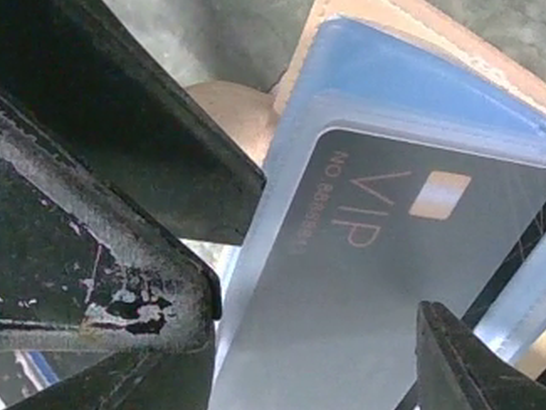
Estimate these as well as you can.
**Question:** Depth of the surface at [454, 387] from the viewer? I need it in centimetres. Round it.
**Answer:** 9

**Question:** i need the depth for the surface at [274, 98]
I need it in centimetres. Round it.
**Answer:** 19

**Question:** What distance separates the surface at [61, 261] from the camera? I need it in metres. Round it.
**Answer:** 0.11

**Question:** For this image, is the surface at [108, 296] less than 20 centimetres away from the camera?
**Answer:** yes

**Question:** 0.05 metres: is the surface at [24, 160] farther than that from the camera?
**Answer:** yes

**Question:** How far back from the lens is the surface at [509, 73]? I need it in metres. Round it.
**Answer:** 0.14

